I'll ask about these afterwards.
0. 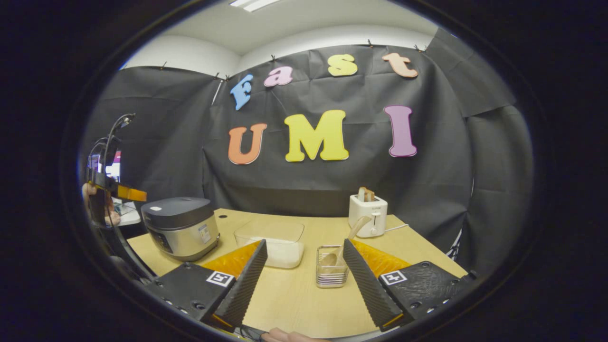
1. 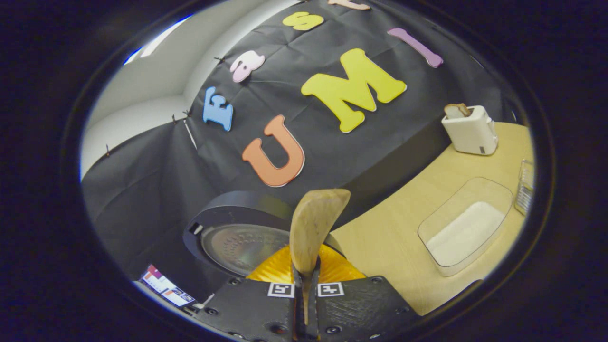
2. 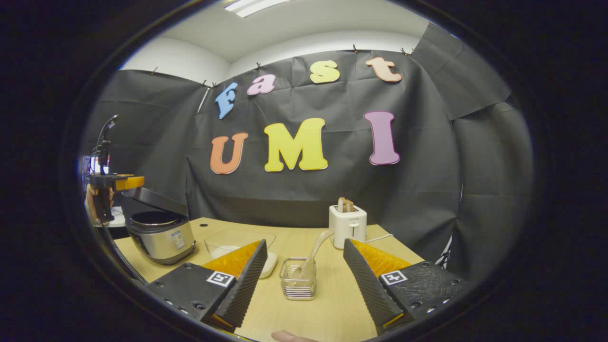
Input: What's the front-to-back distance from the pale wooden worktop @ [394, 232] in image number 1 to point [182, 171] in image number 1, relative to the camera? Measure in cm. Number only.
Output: 29.9
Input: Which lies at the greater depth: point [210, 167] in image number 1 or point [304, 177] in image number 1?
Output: point [210, 167] in image number 1
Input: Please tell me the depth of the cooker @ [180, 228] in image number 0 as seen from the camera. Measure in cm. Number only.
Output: 31.1
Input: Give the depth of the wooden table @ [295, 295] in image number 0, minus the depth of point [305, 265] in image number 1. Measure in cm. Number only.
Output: 18.2
